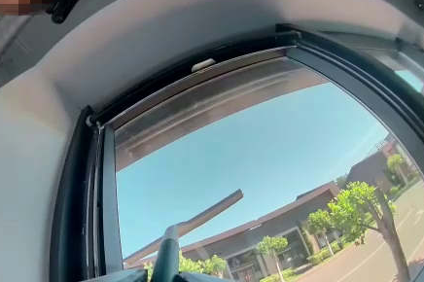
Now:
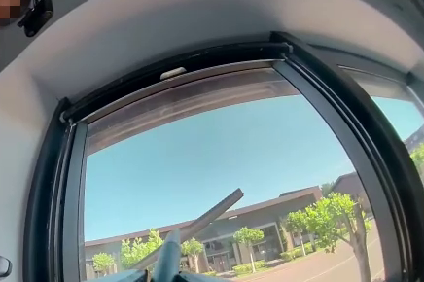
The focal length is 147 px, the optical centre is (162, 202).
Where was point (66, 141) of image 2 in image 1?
[96, 142]
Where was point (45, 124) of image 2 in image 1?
[70, 130]
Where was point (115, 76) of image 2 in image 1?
[137, 81]
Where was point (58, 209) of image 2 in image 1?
[96, 213]
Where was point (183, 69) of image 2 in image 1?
[211, 61]
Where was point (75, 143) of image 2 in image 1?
[105, 147]
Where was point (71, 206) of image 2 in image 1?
[109, 210]
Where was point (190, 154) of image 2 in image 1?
[236, 139]
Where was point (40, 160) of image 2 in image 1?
[68, 163]
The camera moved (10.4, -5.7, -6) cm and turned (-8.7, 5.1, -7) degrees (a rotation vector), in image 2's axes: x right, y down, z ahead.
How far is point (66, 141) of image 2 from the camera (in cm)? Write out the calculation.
Same point in image 1: (96, 142)
Lens distortion: too large to triangulate
Depth by eye ~ 40.6 cm
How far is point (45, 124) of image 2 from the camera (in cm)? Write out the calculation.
Same point in image 1: (70, 130)
Lens distortion: too large to triangulate
Depth by eye ~ 39.6 cm
